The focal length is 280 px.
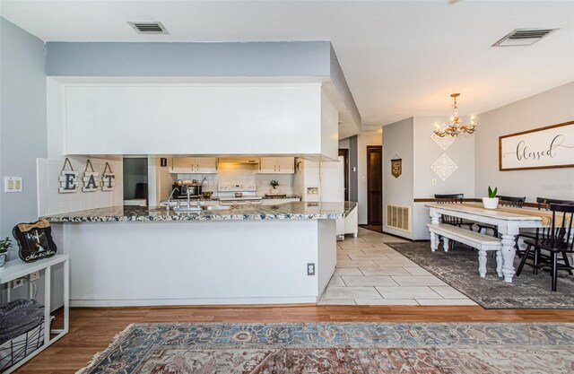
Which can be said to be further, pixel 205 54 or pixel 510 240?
pixel 510 240

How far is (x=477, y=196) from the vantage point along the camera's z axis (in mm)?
5395

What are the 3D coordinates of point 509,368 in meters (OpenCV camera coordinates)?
(1.44, 1.17, 1.79)

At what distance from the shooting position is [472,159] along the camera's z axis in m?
5.45

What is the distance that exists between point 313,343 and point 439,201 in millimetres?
4376

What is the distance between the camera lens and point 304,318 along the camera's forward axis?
243 cm

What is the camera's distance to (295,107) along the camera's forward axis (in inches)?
108

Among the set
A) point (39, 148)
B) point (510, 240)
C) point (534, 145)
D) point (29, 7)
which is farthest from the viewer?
point (534, 145)

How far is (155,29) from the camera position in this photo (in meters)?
2.33

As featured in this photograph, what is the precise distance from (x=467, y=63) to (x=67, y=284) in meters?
4.39

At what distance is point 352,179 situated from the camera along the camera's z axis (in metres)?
7.55

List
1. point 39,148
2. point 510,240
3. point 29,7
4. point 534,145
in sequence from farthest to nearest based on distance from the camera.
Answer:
point 534,145 → point 510,240 → point 39,148 → point 29,7

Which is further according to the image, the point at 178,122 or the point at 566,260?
the point at 566,260

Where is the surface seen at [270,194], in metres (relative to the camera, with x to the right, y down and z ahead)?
(-0.36, 0.15, 5.96)

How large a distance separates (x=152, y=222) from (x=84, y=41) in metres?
1.76

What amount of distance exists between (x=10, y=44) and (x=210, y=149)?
1.71m

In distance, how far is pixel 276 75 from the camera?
8.41 ft

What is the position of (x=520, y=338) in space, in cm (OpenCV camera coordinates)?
(177, 115, 211)

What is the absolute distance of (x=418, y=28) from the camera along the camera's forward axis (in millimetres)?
2330

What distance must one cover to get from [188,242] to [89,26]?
6.60 feet

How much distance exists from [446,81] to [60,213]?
4.56 metres

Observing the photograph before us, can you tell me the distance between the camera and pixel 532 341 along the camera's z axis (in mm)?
2076

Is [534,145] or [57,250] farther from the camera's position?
[534,145]
